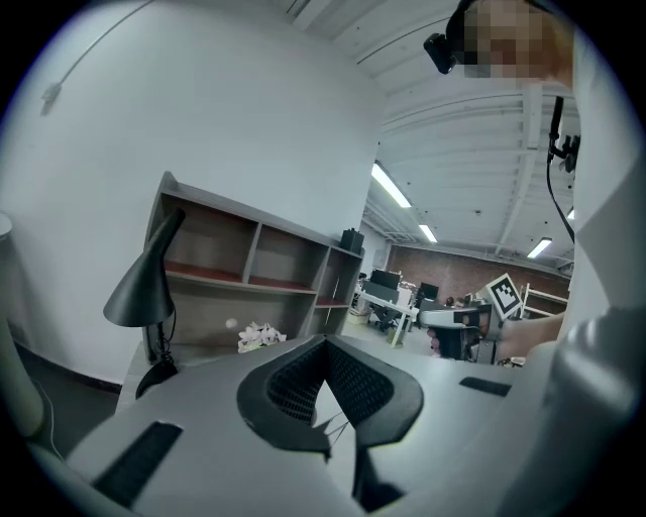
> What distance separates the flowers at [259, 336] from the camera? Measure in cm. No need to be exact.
Looks like 48 centimeters.
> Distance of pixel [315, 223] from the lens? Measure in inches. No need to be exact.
I'd say 31 inches.
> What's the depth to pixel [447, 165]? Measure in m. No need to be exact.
Depth: 1.59 meters.
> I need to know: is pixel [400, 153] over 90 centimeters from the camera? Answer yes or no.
Yes.
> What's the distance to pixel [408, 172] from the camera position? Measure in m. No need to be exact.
Around 2.08 meters.
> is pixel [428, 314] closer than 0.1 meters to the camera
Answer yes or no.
No.
